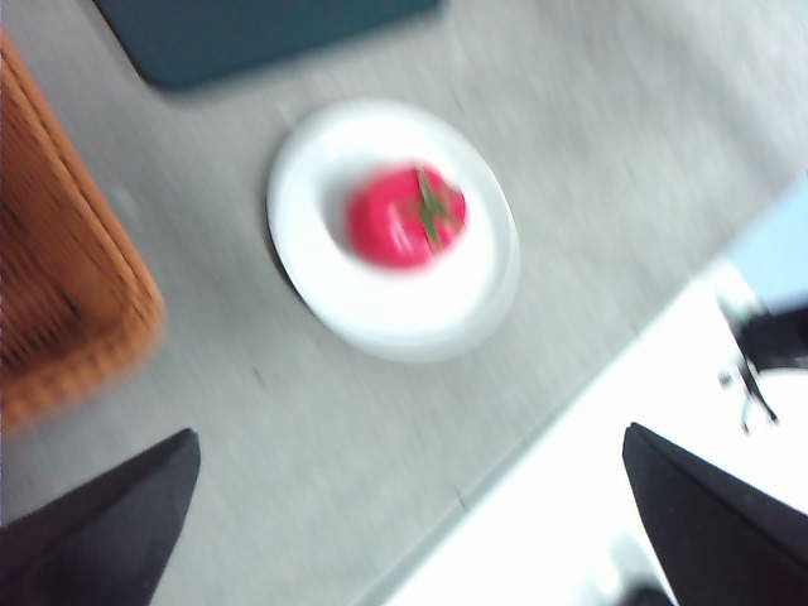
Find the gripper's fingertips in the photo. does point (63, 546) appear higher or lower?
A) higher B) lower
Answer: B)
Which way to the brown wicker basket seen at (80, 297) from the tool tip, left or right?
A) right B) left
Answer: B)
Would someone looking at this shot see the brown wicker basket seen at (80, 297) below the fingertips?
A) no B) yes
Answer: A)
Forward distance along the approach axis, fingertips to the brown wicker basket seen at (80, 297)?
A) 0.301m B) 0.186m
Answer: B)
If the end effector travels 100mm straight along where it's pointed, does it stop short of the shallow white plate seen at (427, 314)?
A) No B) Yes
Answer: B)
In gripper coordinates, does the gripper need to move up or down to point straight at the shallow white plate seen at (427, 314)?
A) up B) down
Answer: B)
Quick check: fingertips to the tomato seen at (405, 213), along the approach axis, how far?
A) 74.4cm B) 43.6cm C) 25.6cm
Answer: C)
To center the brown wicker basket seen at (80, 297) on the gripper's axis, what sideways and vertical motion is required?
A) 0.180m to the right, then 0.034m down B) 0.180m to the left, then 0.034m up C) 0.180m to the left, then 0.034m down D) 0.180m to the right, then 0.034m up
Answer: C)
